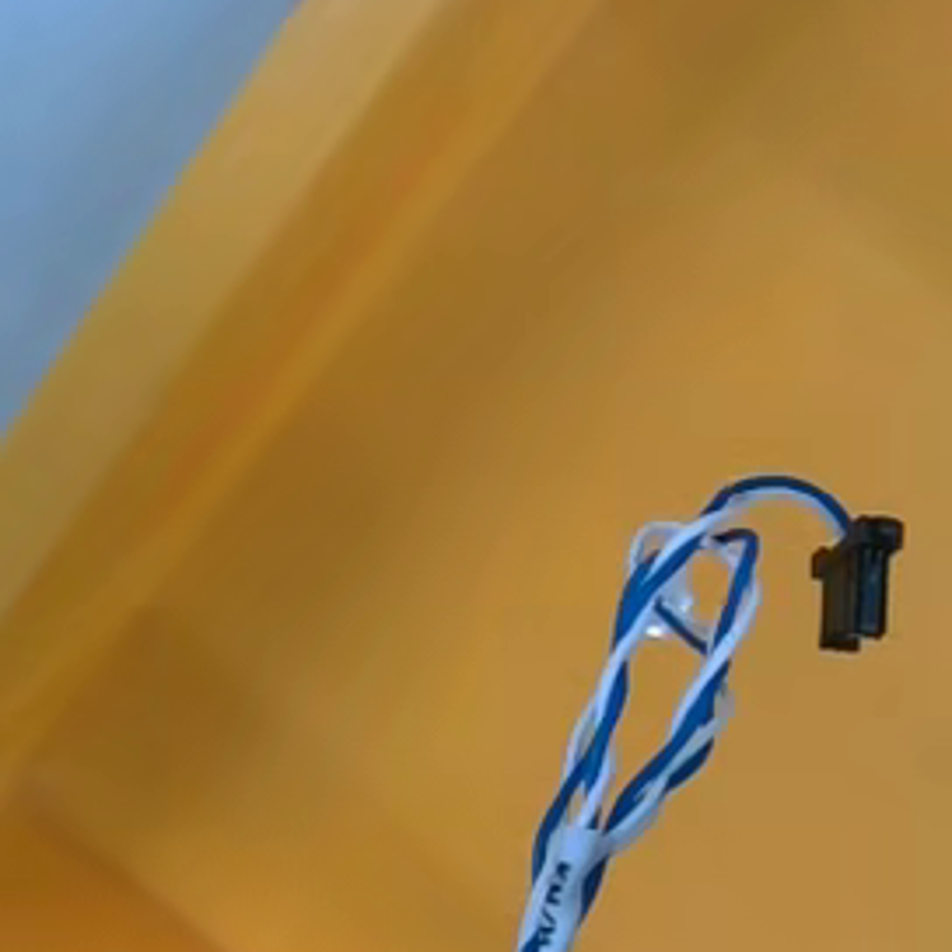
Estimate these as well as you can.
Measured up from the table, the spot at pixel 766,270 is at 0.000 m.
